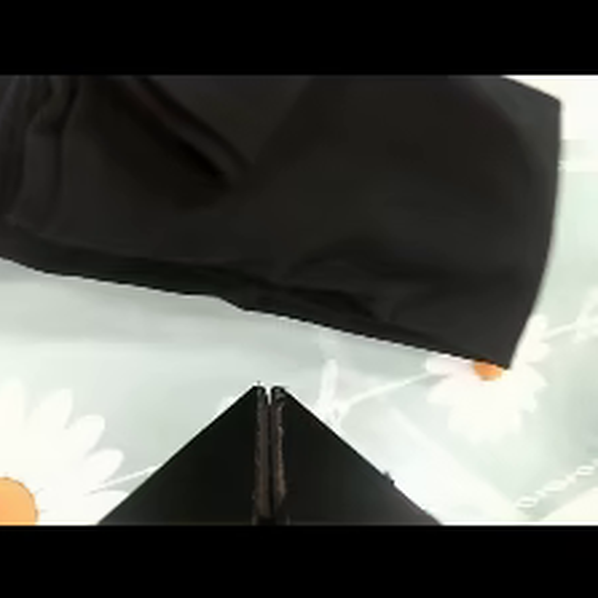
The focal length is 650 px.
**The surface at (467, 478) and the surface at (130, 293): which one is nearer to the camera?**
surface at (130, 293)

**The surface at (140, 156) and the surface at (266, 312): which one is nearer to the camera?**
surface at (140, 156)

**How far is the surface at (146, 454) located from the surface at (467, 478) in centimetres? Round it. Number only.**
22

